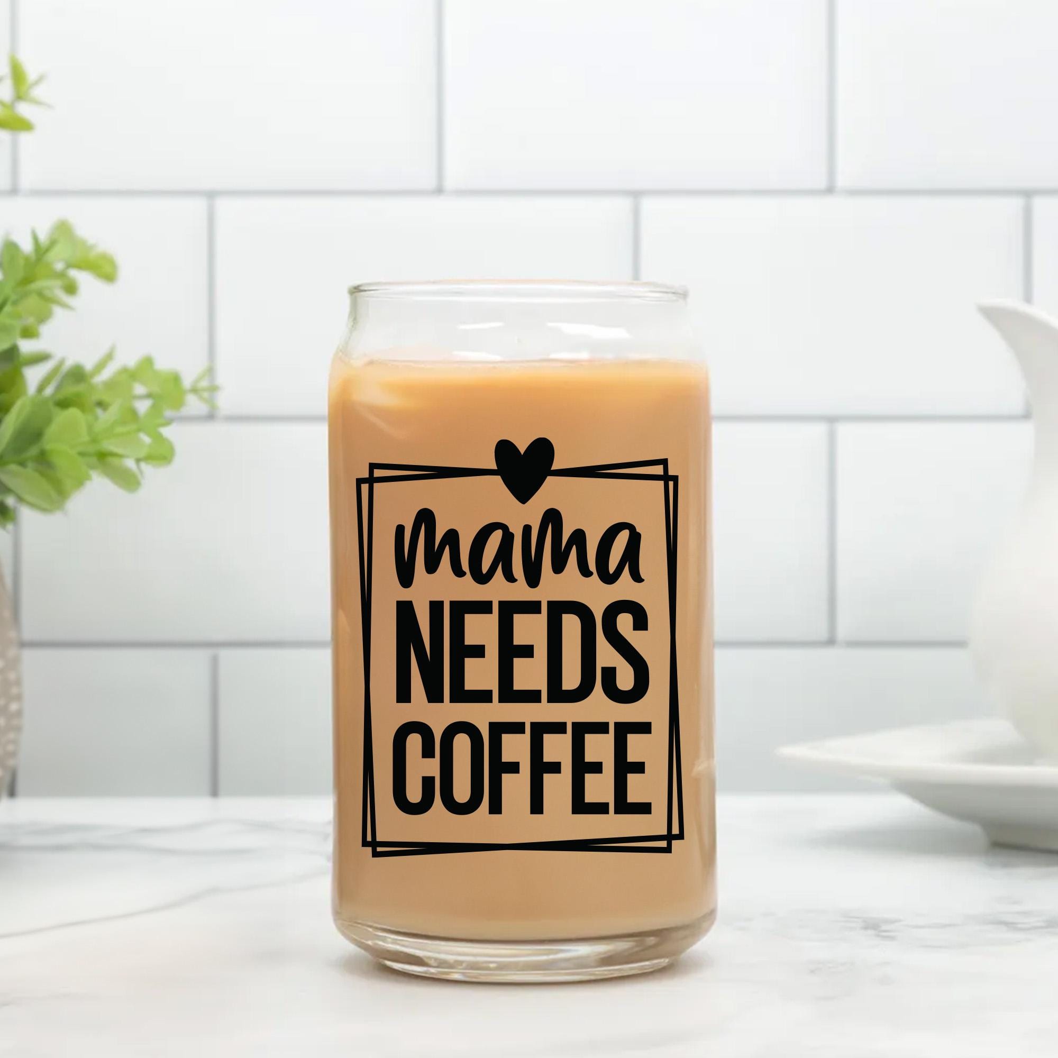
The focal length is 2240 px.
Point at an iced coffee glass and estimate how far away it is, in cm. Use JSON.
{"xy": [519, 631], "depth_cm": 42.9}
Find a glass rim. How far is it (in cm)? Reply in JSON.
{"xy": [520, 289], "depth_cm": 43.5}
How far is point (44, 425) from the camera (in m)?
0.55
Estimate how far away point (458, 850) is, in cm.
42.8
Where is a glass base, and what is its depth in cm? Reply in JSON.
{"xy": [526, 954], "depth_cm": 42.7}
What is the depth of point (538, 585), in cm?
42.7
